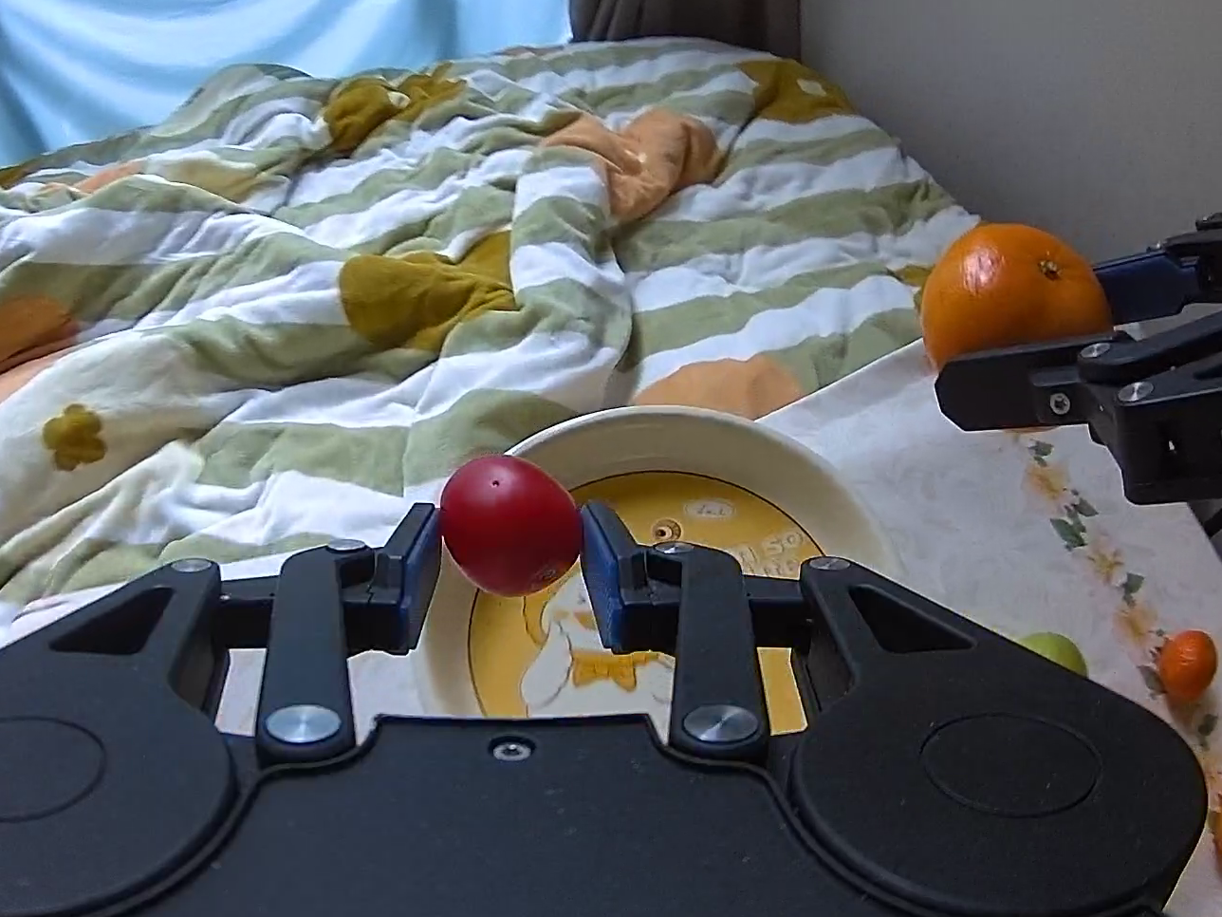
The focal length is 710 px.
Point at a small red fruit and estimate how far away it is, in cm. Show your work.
Position in the image: (509, 525)
Edge pixels: (455, 561), (560, 486)
Size in pixels = √((560 − 455)² + (561 − 486)²) = 129 px
Physical size ≈ 2.6 cm
Depth = focal length × physical size ÷ size in pixels = 710 × 2.6 ÷ 129 = 14.3 cm
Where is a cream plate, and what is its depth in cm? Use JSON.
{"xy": [683, 474], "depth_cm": 32.2}
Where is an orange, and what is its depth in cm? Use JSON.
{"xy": [1010, 285], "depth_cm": 13.7}
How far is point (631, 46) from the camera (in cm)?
112.7
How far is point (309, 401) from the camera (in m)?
0.632
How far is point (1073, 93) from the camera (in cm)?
64.8
